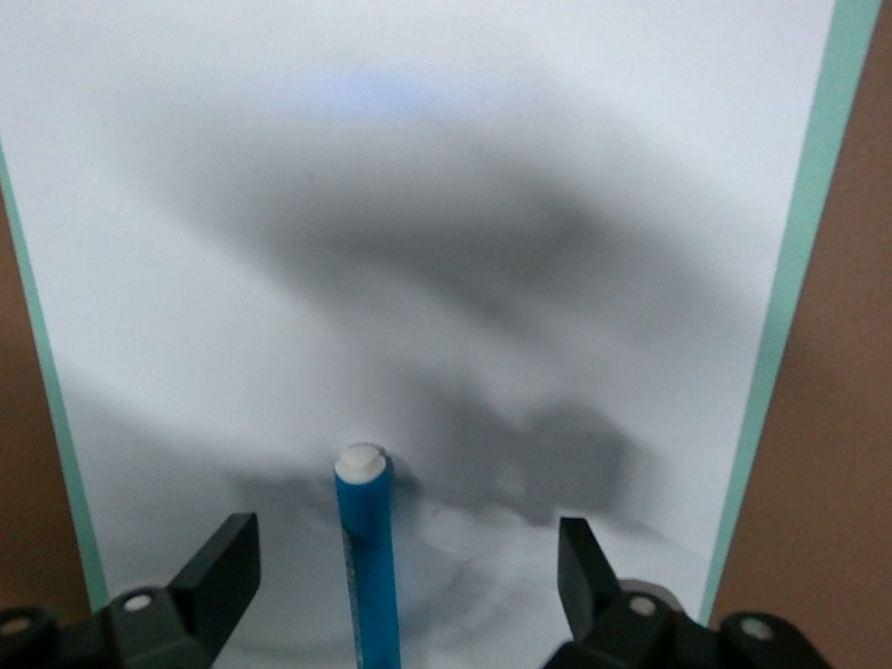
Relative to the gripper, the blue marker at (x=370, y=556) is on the left.
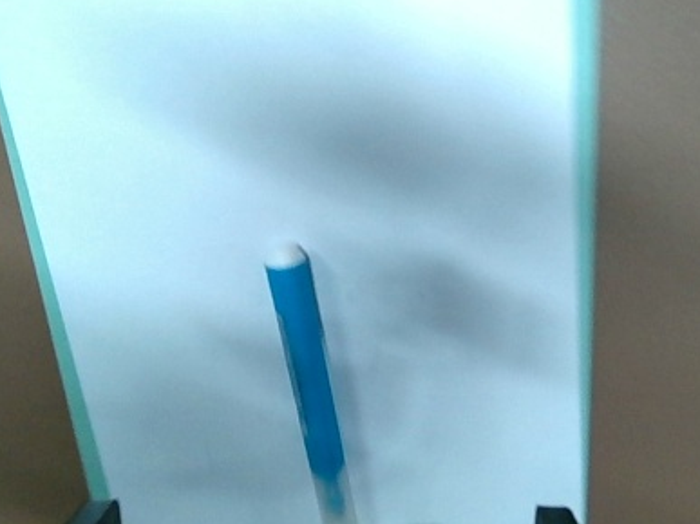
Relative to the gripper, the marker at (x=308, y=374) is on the left.
